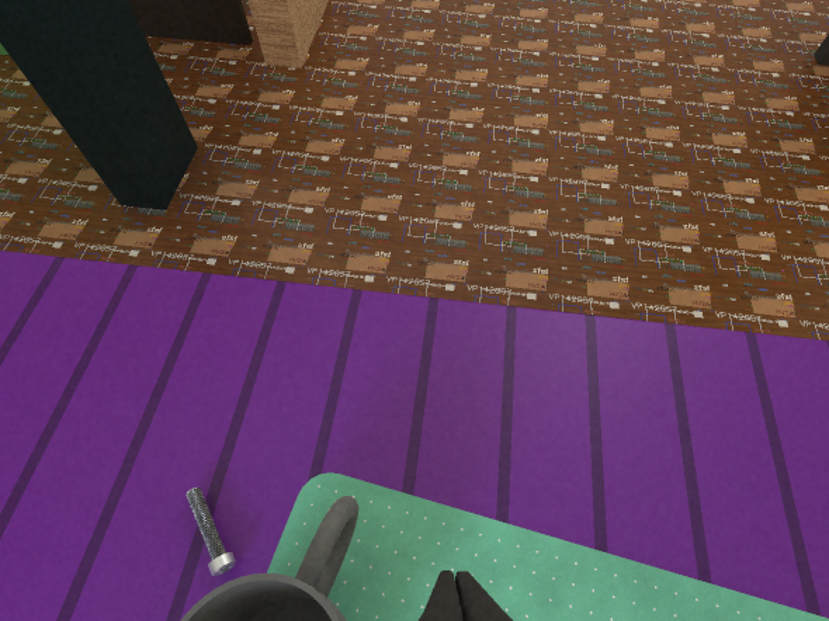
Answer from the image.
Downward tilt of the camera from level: 58 degrees
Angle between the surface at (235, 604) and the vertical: 5 degrees
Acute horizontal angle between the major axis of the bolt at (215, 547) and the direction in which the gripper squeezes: 57 degrees
